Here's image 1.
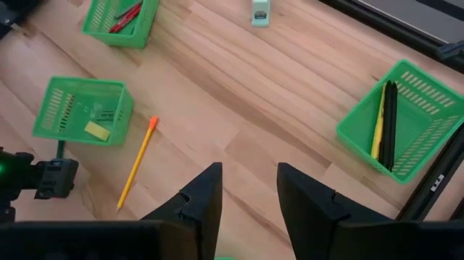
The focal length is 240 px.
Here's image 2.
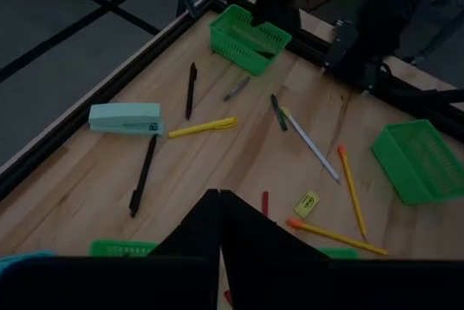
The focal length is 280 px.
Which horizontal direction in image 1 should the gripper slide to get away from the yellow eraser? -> right
